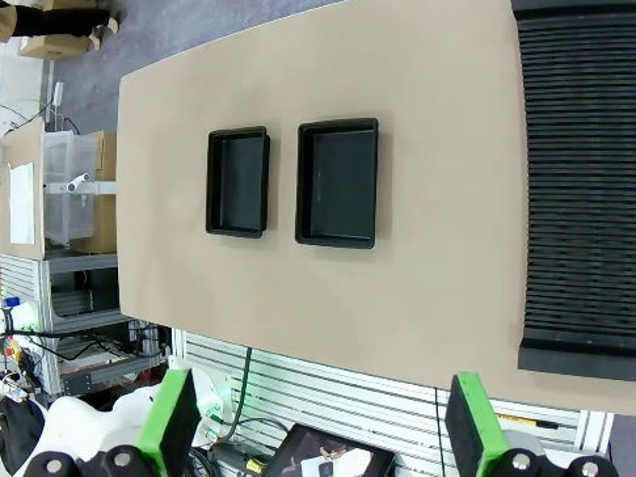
1. From this vantage point, how far off is pixel (405,22)?
About 64.3 cm.
2. From this vantage point, how far off is pixel (163,115)?
About 96.7 cm.
3. From this vantage point, how far off is the rack at (590,176)?
About 49.8 cm.
